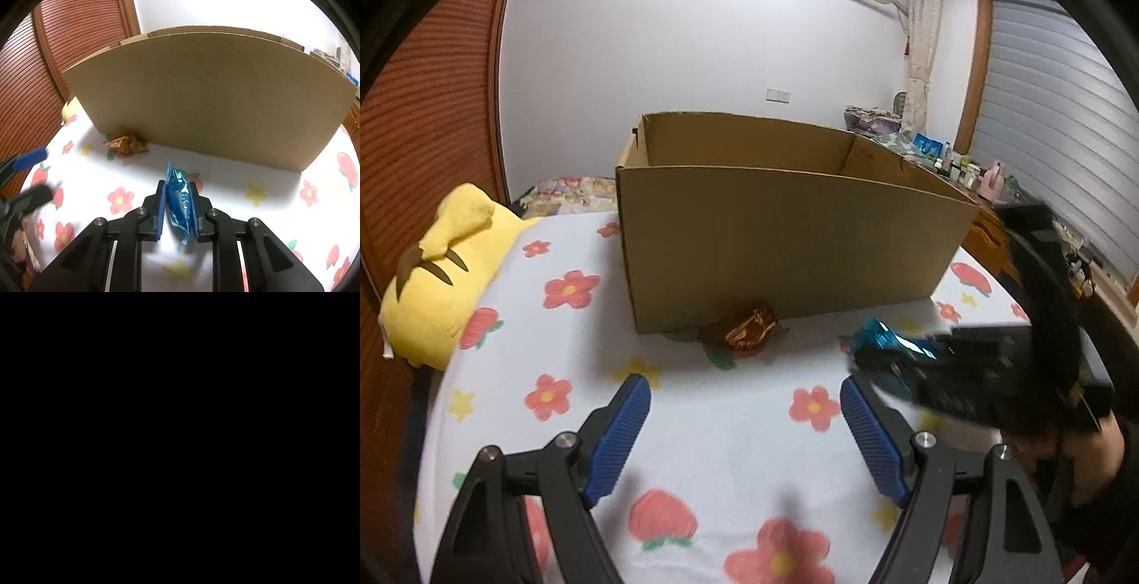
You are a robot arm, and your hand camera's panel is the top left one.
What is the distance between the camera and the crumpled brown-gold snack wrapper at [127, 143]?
It's about 16.9 centimeters away.
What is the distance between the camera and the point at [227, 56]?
It's about 6.5 centimeters away.
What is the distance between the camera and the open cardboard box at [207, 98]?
It's about 9.8 centimeters away.
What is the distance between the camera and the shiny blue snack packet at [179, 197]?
It's about 10.0 centimeters away.
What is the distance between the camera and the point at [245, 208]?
It's about 11.4 centimeters away.
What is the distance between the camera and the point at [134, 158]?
It's about 17.2 centimeters away.
